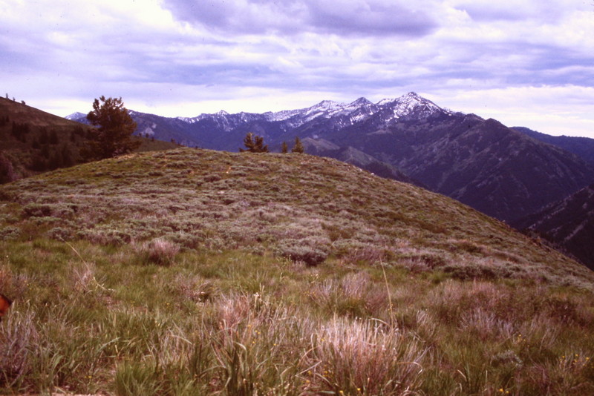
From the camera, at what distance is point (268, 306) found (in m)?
3.38

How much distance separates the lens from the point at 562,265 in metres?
21.5

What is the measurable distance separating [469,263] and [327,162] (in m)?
30.3

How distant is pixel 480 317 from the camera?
4.12 m

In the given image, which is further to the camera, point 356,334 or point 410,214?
point 410,214

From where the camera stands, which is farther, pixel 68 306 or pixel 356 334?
pixel 68 306

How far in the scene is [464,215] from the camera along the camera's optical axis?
31281 mm

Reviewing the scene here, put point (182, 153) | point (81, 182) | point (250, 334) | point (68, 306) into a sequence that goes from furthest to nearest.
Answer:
point (182, 153), point (81, 182), point (68, 306), point (250, 334)

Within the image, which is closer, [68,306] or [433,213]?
[68,306]

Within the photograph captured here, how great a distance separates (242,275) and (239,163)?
92.8 ft

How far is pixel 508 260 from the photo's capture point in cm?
1577

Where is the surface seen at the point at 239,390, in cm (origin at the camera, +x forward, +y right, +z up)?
(194, -37, -125)

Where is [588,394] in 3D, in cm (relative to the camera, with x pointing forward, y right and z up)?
(276, 268, -181)

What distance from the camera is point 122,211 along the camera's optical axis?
42.3 ft

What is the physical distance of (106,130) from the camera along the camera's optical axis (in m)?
38.8

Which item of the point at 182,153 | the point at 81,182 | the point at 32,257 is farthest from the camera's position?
the point at 182,153

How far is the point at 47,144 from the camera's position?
69500mm

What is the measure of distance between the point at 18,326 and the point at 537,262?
24.1 m

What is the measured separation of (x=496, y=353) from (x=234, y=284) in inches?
151

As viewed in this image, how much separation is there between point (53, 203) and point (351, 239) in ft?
44.4

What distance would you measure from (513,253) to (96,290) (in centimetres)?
2260

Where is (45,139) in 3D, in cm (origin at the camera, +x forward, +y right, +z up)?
(7350, -6164, 1429)

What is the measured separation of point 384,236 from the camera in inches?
612
